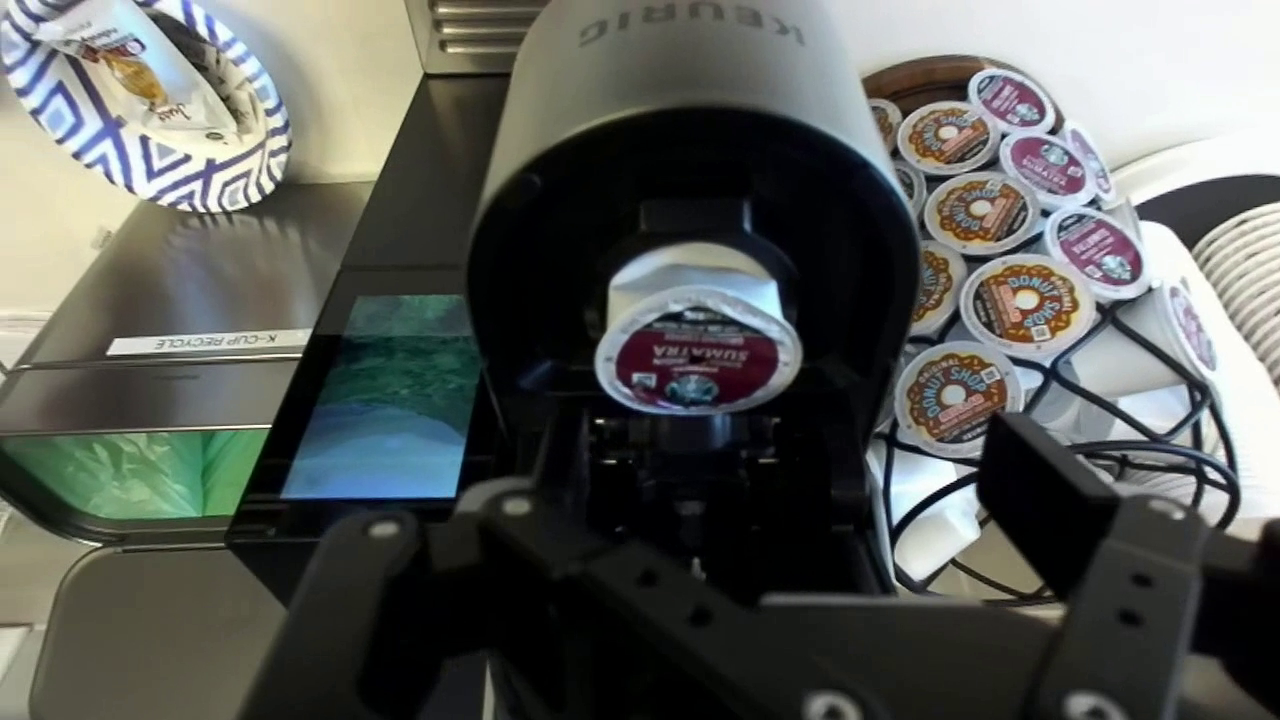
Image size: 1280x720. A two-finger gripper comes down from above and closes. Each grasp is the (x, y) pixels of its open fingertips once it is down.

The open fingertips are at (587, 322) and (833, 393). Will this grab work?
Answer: No

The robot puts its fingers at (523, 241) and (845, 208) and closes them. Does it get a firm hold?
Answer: No

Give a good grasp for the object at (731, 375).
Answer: [[553, 320], [839, 282]]

